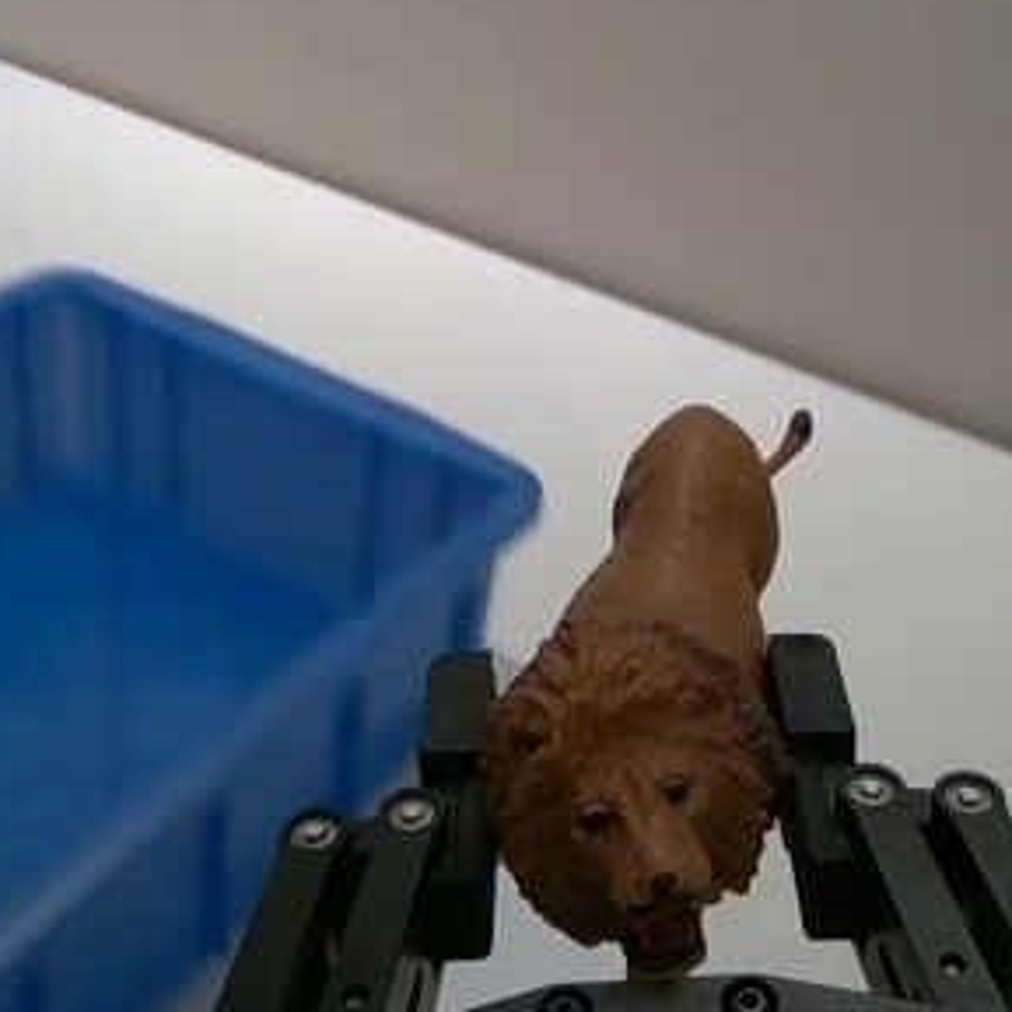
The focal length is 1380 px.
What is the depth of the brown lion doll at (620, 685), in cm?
15.5
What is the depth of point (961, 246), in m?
0.54
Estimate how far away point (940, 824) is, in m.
0.14
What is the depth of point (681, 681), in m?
0.15
